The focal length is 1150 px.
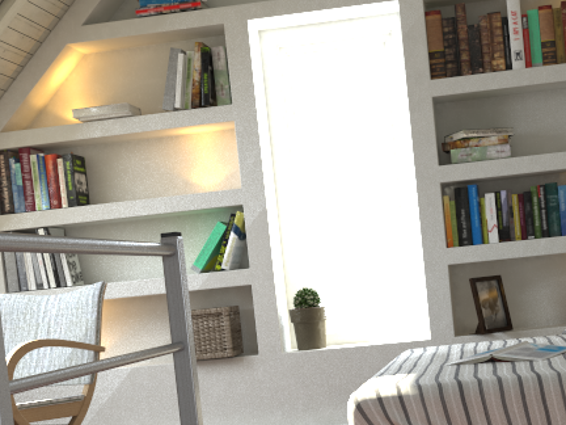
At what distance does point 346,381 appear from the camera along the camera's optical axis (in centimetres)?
456

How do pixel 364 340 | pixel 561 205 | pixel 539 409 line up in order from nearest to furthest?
pixel 539 409, pixel 561 205, pixel 364 340

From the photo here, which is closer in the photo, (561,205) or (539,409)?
(539,409)

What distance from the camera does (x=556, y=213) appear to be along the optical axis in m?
4.48

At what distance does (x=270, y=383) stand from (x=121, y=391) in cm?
63

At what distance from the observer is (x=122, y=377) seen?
4.74 meters

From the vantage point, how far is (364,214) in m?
4.94

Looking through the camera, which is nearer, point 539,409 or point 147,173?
point 539,409

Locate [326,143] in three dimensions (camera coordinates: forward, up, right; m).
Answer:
(4.98, 0.29, 0.19)

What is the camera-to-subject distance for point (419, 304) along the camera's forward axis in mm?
4713

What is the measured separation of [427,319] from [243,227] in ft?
2.77

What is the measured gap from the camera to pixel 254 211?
4659 millimetres

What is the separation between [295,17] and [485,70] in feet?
2.58

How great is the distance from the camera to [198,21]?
474cm

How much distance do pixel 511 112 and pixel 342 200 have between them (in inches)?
31.6

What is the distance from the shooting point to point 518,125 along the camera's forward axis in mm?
4673

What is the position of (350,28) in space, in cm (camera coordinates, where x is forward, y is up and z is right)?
(482, 74, 28)

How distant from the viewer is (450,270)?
4.60 metres

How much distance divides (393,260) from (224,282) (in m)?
0.75

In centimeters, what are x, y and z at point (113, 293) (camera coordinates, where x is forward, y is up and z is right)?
(476, -33, -69)

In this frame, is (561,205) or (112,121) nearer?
(561,205)

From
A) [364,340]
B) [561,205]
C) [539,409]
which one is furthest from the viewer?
[364,340]

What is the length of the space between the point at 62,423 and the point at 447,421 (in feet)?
8.33
